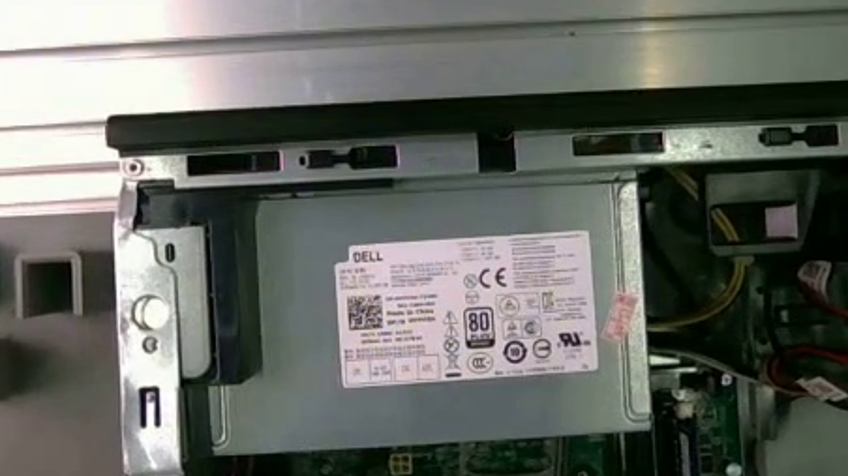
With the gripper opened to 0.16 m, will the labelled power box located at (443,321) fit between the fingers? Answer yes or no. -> yes
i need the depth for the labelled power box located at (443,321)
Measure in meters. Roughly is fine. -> I'd estimate 0.22 m.
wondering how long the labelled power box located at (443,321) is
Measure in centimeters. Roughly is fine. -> My estimate is 11 cm.
